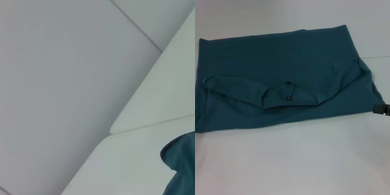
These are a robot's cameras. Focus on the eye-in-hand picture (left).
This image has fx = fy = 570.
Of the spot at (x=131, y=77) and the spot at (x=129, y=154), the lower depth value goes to the spot at (x=129, y=154).
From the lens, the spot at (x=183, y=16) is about 1133 mm away.
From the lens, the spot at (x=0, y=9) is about 989 mm away.
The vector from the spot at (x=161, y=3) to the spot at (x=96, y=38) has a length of 157 mm.
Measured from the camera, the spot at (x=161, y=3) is 1112 mm away.
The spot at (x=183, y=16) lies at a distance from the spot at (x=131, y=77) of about 171 mm.
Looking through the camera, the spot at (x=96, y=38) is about 1054 mm away.
